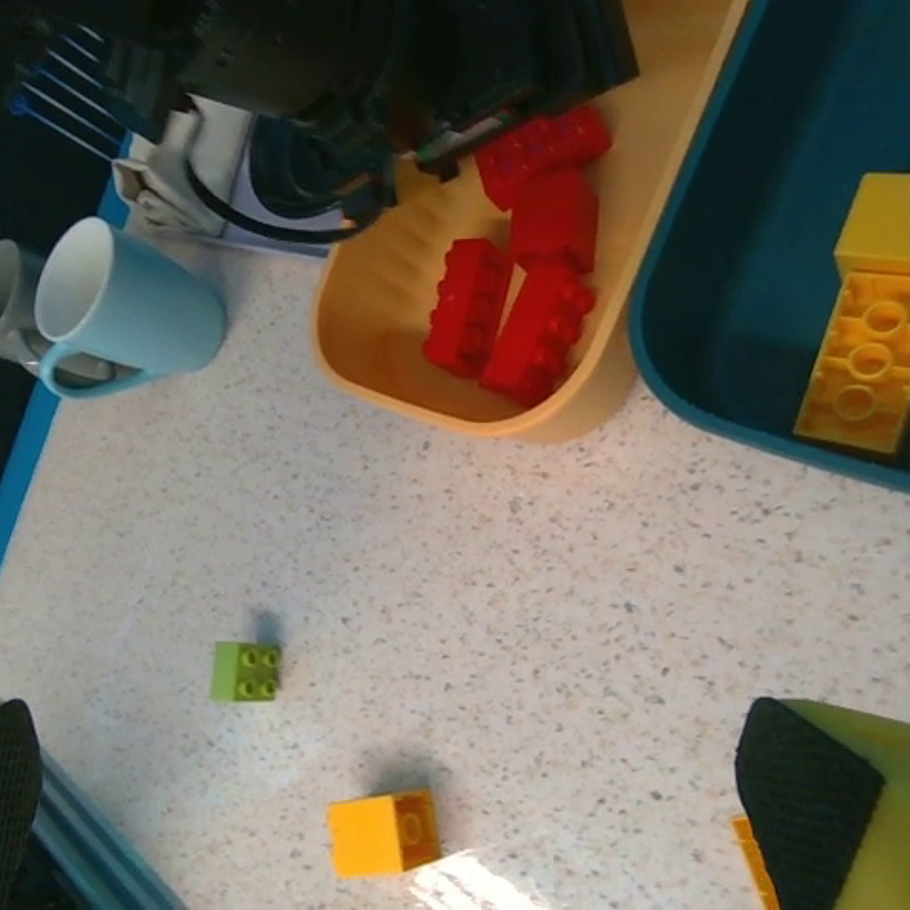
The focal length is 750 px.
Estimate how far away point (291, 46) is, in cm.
20.8
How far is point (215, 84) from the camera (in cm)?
21.0
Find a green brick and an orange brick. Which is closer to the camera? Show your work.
Green brick: at (245, 670), depth ~ 40.7 cm
Orange brick: at (383, 833), depth ~ 32.6 cm
Compare the depths: 32.6 < 40.7
Closer to the camera: orange brick
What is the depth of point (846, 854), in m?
0.07
